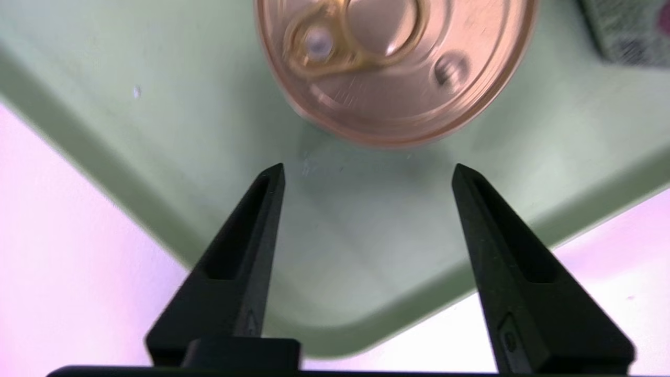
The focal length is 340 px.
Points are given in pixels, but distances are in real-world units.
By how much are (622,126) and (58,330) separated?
0.26 metres

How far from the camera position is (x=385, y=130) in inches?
4.88

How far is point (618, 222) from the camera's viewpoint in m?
0.15

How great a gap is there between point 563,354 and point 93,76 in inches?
6.01

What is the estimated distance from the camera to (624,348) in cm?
6.4

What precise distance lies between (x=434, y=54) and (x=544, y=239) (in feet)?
0.29

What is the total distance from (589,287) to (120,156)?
212mm

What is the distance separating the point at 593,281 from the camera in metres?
0.16

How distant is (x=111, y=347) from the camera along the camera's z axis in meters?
0.16

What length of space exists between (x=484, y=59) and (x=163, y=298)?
16.4 cm

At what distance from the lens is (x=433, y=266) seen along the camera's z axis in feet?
0.49

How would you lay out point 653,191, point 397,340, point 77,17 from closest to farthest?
point 77,17
point 653,191
point 397,340

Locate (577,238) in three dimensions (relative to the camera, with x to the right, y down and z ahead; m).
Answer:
(0.106, 0.021, 0.149)

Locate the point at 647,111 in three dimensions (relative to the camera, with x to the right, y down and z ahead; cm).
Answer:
(11.6, -3.0, 12.6)

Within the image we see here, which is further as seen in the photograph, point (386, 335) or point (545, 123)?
point (386, 335)

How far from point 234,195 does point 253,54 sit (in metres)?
0.05

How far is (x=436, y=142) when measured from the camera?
0.419ft

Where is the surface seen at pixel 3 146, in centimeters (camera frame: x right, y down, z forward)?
(-12.3, -1.6, 12.4)

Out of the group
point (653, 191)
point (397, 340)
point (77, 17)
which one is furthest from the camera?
point (397, 340)

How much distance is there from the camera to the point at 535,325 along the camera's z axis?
6.8cm

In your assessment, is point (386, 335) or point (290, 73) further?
point (386, 335)

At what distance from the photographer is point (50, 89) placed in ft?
0.38

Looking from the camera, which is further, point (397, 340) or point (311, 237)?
point (397, 340)
